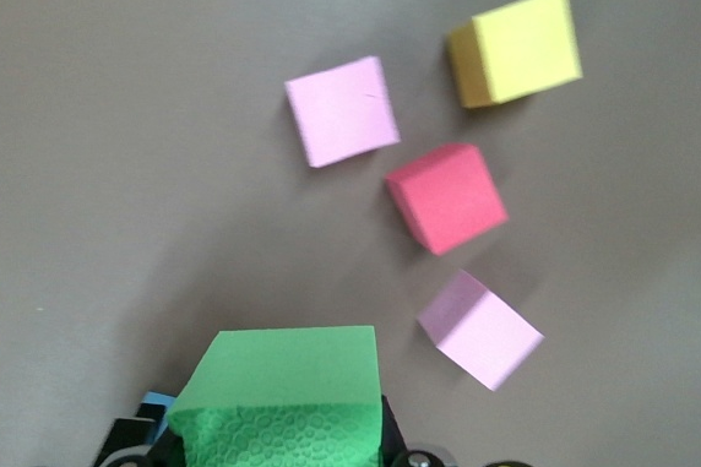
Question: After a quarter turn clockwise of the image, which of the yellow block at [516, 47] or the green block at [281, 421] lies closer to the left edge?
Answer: The green block

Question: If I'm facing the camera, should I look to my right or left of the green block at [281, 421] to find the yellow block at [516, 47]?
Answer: Left

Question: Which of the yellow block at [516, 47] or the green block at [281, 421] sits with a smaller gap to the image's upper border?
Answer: The yellow block

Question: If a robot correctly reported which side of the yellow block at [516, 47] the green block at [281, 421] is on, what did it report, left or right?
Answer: Left

